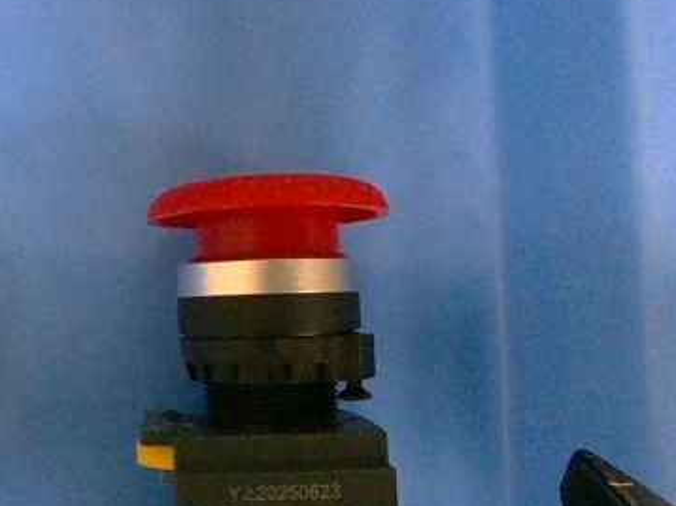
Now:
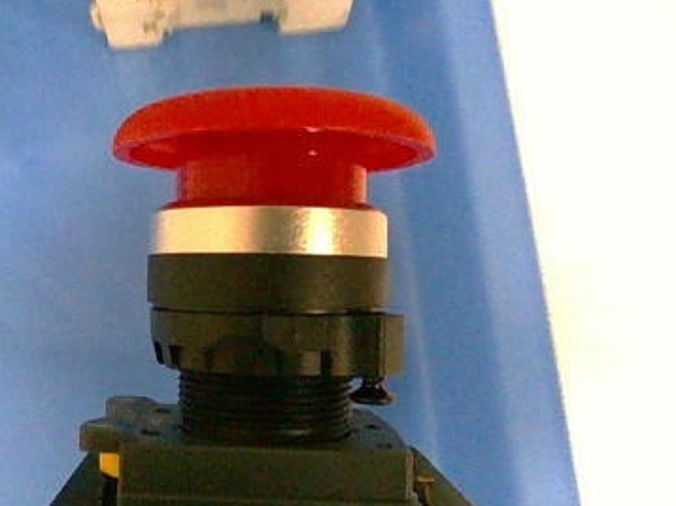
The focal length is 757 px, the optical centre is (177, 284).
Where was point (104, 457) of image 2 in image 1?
on the gripper
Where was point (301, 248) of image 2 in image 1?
moved
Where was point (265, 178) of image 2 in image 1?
moved
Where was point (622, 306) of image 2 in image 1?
out of view
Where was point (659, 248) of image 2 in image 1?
out of view
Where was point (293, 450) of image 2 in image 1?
on the gripper
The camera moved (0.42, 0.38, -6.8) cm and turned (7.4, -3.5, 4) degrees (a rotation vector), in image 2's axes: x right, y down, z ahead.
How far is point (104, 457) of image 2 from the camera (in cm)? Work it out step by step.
Match in image 1: it moves with the camera, so can't triangulate
Depth by eye ~ 8.7 cm
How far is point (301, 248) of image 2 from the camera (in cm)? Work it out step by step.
Match in image 1: it moved, so can't triangulate
Depth by eye ~ 7.9 cm
